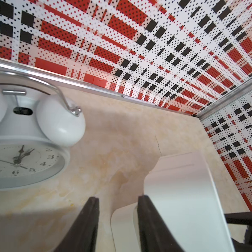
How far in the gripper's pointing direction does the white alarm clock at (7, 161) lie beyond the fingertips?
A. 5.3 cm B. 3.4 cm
A

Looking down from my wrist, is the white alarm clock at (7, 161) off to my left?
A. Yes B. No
A

